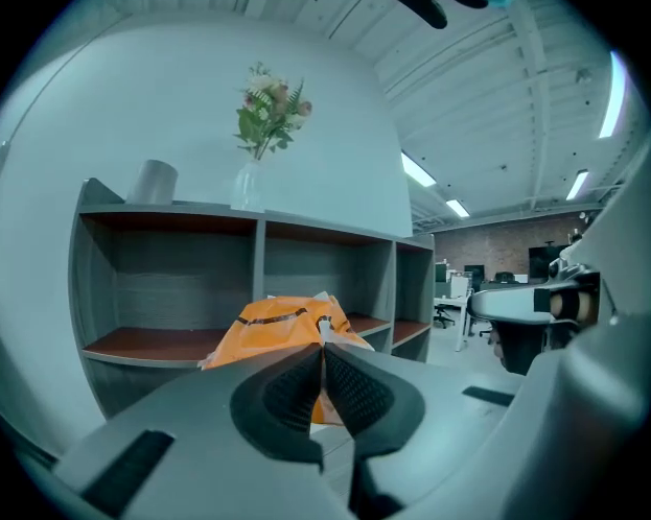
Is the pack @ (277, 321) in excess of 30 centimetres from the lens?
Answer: No
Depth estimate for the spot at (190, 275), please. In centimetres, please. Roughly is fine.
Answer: 26 centimetres
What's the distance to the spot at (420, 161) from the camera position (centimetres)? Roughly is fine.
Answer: 212 centimetres
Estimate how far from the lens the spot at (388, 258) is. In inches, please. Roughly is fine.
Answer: 15 inches
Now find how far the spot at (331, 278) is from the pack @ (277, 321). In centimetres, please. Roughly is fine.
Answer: 32 centimetres
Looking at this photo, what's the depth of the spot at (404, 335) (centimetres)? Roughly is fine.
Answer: 42 centimetres
